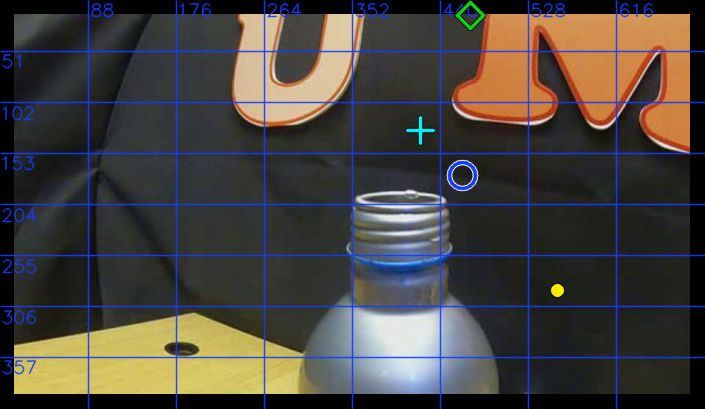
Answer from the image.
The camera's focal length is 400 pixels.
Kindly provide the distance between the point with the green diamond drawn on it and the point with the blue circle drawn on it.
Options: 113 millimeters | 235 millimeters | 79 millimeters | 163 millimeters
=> 235 millimeters
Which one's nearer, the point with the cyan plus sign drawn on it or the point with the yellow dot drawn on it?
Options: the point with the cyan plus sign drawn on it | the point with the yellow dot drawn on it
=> the point with the yellow dot drawn on it
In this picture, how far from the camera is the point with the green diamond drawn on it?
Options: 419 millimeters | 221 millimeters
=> 419 millimeters
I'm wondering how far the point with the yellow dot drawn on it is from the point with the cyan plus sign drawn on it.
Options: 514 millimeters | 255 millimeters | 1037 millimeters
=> 255 millimeters
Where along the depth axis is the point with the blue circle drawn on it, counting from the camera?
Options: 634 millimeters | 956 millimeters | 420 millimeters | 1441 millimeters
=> 420 millimeters
